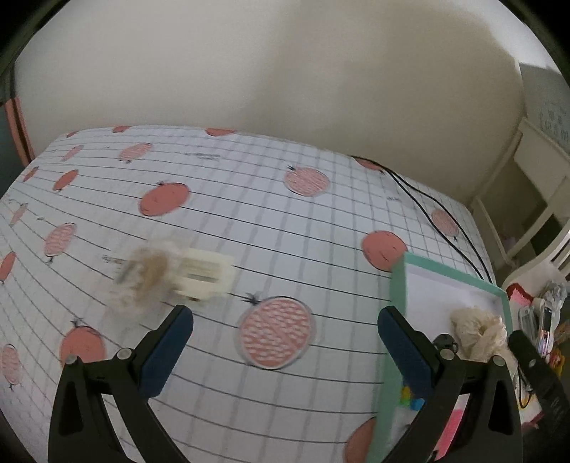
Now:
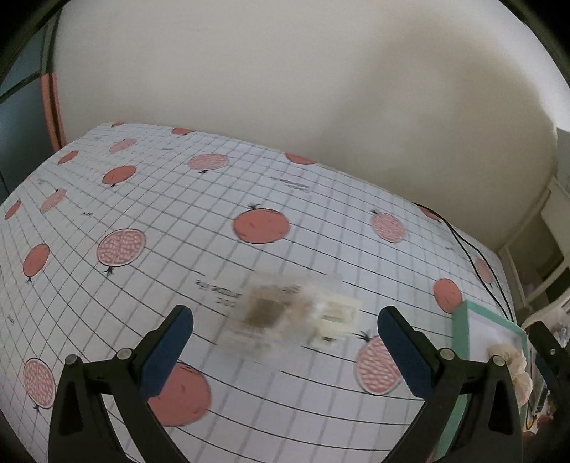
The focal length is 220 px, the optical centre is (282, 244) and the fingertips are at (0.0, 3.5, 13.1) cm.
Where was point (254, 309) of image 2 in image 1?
[123, 270]
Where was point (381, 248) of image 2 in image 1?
[291, 203]
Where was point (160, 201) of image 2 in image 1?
[91, 195]
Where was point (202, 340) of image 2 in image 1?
[100, 305]
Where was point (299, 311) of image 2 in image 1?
[152, 268]
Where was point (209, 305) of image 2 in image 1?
[109, 274]
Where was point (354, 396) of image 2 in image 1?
[235, 368]
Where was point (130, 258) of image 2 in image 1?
[64, 247]
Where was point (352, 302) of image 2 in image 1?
[218, 258]
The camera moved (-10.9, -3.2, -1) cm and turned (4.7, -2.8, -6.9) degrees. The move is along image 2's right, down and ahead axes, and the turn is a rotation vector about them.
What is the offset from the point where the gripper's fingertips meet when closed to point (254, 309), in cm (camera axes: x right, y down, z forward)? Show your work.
Same point in image 1: (123, 270)
Lens distortion: too large to triangulate
Depth by eye ≈ 16.6 cm
Right of the camera ≈ -2.2 cm
Down from the camera ≈ 5.1 cm
From the fingertips = (right, down, depth) - fingertips = (-2.2, 5.1, 16.6) - (0.0, 3.5, 13.1) = (-2.2, 1.6, 3.5) cm
If I closed now, would that point be between the fingertips? no
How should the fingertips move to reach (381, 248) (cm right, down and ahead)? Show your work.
Same point in image 1: (291, 203)
Lens distortion: too large to triangulate
Depth by eye ≈ 28.5 cm
Right of the camera ≈ 13.8 cm
Down from the camera ≈ 0.5 cm
From the fingertips = (right, down, depth) - fingertips = (13.8, 0.5, 28.5) - (0.0, 3.5, 13.1) = (13.8, -3.0, 15.4) cm
If I closed now, would that point be between the fingertips? no
